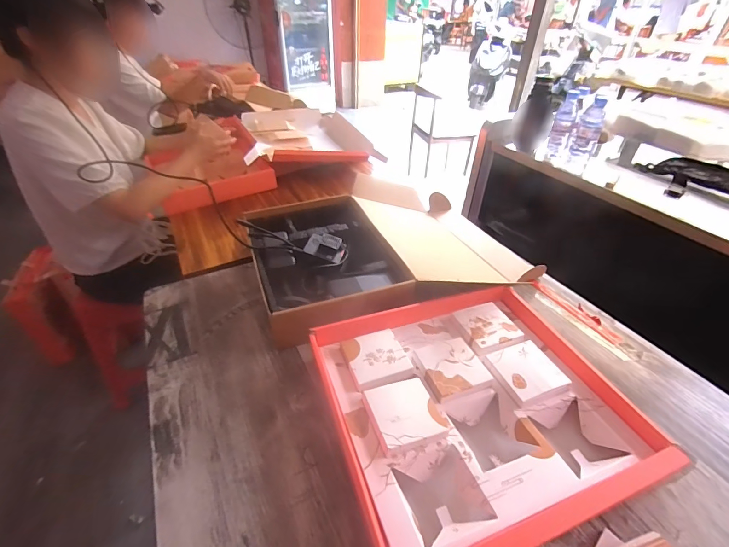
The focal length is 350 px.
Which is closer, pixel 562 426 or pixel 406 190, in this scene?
pixel 562 426

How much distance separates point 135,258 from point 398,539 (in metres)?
1.13

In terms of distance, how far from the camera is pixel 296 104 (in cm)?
188.8

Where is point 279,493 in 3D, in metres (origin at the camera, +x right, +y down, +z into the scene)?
(-0.105, 0.270, 0.435)

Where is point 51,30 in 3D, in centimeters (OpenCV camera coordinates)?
(-77.4, -60.0, 87.4)

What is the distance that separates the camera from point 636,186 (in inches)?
38.61

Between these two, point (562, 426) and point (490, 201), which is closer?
point (562, 426)

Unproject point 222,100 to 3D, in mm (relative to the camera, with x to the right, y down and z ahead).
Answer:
(-654, -799, 1630)

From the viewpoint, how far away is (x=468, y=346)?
56.1 cm

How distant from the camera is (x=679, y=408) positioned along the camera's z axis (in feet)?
1.76

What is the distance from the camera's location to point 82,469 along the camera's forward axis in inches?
45.26

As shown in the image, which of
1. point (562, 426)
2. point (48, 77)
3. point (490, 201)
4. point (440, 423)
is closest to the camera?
point (440, 423)

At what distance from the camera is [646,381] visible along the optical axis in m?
0.57

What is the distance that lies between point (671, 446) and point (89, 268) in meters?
1.39

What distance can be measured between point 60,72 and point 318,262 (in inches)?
35.31

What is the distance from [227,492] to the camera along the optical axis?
434 mm

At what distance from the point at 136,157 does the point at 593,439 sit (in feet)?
4.89

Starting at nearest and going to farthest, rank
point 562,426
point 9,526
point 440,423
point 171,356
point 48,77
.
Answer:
point 440,423
point 562,426
point 171,356
point 48,77
point 9,526

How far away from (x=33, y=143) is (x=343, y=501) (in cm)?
103.9

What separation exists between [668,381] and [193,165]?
1291 millimetres

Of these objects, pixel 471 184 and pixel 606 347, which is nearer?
pixel 606 347

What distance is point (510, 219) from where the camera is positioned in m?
2.43

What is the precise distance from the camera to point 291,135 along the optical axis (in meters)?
1.33
